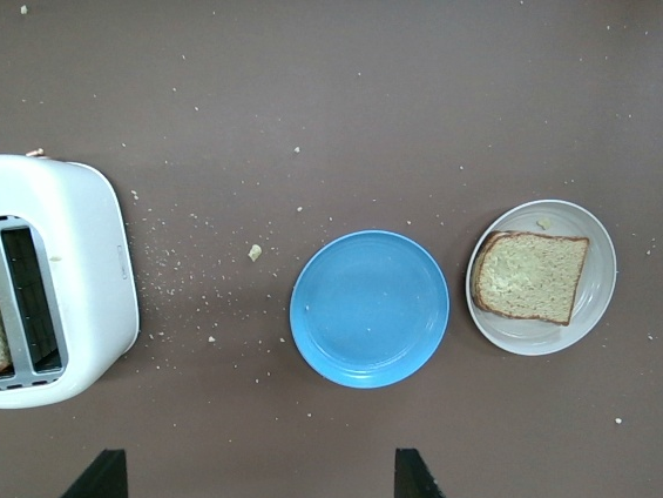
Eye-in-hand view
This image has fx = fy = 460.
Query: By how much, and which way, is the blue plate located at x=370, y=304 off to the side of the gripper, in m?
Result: Right 0.109 m.
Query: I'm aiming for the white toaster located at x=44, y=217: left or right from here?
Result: Left.
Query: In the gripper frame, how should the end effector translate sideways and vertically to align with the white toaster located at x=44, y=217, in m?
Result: Left 0.196 m; up 0.101 m.
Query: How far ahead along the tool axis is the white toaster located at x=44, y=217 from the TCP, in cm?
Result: 22.2 cm.
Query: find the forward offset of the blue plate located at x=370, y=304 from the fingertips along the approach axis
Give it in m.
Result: 0.411 m.
